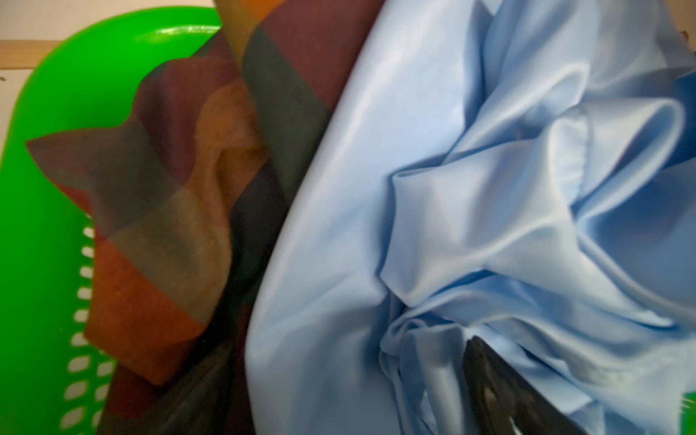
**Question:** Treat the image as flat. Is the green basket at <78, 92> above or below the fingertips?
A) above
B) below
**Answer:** A)

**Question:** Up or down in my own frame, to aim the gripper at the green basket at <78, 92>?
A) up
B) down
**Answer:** A)

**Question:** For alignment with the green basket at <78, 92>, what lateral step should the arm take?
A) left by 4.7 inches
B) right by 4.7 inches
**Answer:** A)

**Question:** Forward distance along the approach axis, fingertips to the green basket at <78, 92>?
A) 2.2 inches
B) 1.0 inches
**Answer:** A)

